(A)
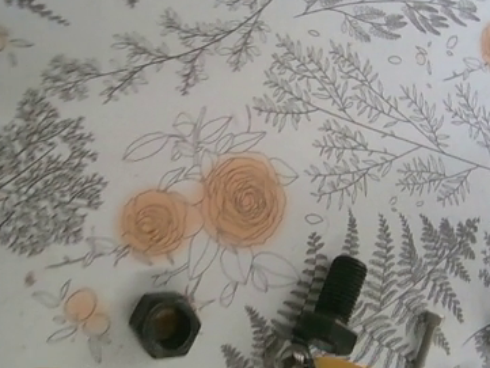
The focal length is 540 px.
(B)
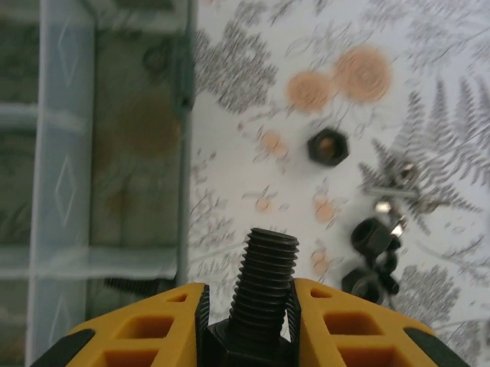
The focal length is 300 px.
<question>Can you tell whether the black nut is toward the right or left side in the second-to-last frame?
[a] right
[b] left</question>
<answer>b</answer>
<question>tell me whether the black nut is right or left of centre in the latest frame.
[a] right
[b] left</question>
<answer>a</answer>
